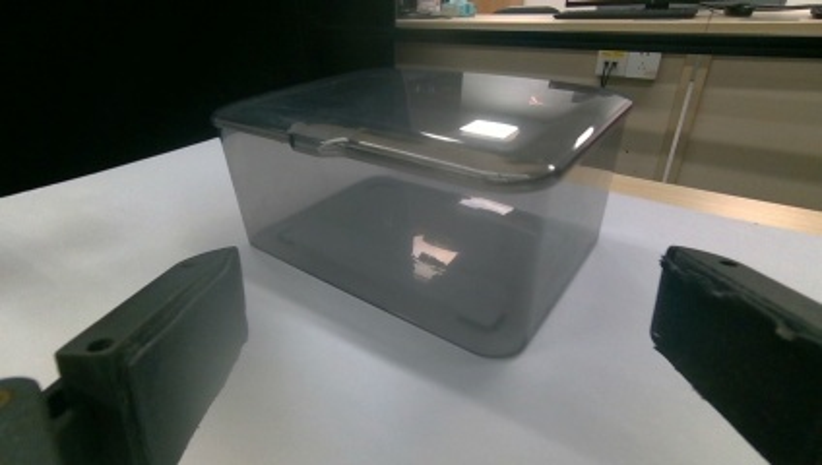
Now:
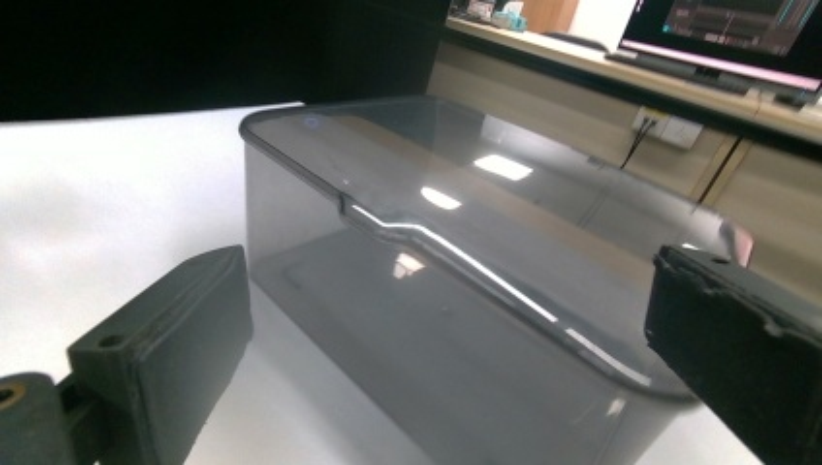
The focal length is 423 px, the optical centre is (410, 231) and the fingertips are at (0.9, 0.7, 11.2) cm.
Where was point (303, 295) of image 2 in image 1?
[296, 247]
